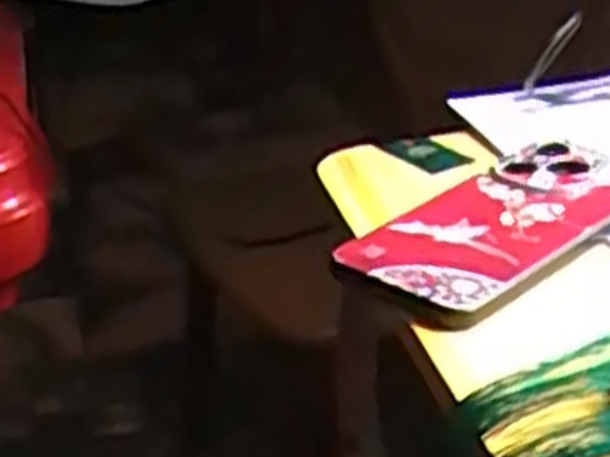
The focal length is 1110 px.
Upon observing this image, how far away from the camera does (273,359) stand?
1.60 m

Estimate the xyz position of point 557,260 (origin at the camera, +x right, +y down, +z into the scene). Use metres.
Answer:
(0.110, 0.014, 0.492)

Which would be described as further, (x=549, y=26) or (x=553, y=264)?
(x=549, y=26)

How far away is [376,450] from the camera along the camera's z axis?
683 millimetres

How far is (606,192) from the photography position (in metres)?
0.54

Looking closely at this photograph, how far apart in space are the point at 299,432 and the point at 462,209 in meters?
1.05

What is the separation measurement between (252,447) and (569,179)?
42.76 inches

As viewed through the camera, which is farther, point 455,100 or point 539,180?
point 455,100

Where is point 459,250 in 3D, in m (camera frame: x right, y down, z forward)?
(0.069, 0.010, 0.504)

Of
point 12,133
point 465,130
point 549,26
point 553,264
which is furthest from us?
point 549,26

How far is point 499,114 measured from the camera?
66.7 centimetres

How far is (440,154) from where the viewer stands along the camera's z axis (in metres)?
0.61

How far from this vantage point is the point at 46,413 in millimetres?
1683

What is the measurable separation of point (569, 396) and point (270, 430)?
119.7 cm

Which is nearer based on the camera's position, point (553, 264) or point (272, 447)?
point (553, 264)

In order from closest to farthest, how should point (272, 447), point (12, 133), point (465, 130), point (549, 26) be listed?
point (465, 130), point (12, 133), point (549, 26), point (272, 447)

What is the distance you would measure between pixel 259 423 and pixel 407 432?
277 millimetres

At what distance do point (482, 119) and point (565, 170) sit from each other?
12.7 centimetres

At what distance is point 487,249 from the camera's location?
0.50 metres

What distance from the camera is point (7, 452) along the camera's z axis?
1.65m

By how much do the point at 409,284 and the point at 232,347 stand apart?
1143 mm

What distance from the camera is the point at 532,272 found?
1.580ft

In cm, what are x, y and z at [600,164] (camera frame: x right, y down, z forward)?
(14.3, -3.1, 55.3)
